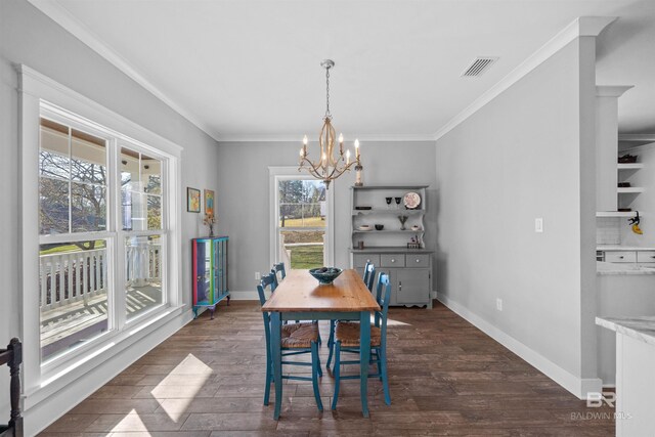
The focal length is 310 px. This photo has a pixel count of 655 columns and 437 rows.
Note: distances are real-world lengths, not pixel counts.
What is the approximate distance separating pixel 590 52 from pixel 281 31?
88.4 inches

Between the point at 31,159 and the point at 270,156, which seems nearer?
the point at 31,159

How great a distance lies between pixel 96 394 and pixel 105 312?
65 centimetres

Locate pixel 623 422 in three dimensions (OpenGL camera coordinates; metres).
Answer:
(1.20, -0.82, -1.27)

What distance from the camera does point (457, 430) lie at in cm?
197

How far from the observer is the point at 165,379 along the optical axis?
103 inches

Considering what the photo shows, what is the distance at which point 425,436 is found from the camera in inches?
75.2

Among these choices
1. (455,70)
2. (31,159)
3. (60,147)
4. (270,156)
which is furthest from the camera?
(270,156)

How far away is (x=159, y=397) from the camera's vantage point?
2.35m

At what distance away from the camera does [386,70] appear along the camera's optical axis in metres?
2.92

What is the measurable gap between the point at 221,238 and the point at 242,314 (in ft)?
3.68

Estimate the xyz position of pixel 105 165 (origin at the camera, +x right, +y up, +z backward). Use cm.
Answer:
(-192, 46, -272)

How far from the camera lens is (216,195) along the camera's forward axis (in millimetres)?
5098

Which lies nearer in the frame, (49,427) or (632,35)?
(49,427)

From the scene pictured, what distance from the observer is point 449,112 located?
13.4ft

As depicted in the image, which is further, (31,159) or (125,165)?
(125,165)

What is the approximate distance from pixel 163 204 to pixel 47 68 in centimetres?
190

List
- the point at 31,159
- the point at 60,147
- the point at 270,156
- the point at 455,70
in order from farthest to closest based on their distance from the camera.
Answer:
the point at 270,156
the point at 455,70
the point at 60,147
the point at 31,159

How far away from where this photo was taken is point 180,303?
3.85 metres

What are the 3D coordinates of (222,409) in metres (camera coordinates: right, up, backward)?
(-0.73, -1.33, -2.19)

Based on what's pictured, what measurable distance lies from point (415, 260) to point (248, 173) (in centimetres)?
298

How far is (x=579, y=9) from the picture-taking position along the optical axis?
2117 millimetres

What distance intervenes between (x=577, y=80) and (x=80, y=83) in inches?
143
